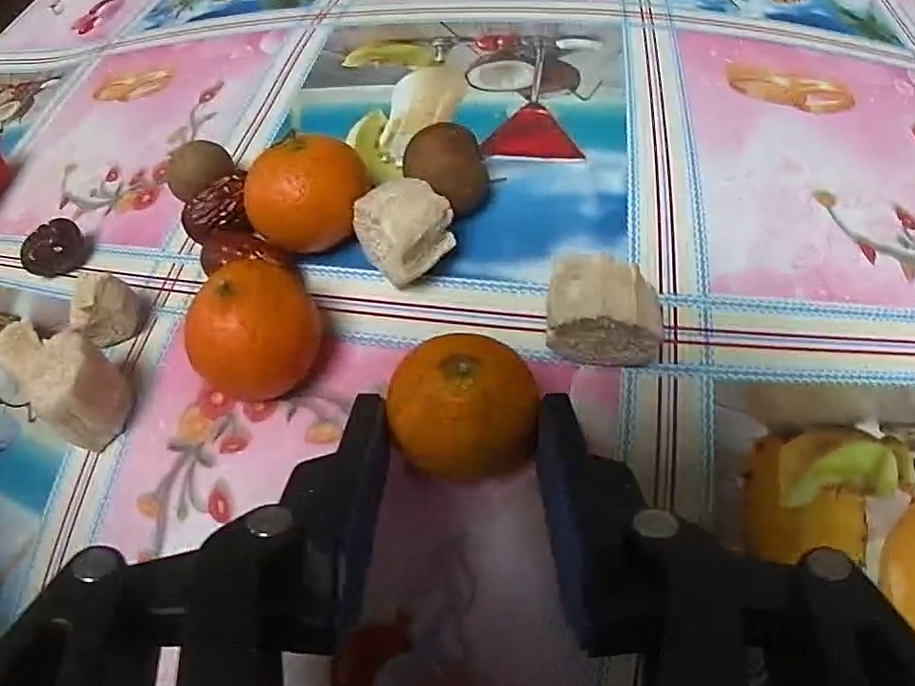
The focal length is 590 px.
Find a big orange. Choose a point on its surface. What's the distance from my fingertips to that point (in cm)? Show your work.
Where the fingertips would meet: pixel (462, 428), depth ≈ 12.9 cm
Big orange: pixel (462, 401), depth ≈ 10.9 cm
Ahead = object depth − fingertip depth = 10.9 − 12.9 = -2.0 cm
Right of the fingertips ≈ 0.0 cm
Down from the fingertips ≈ -1.1 cm
Straight-line distance = √(ahead² + right² + down²) = √((-2.0)² + 0.0² + (-1.1)²) = 2.3 cm
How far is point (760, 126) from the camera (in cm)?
17.9
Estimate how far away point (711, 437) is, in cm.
12.2
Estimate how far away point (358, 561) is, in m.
0.080
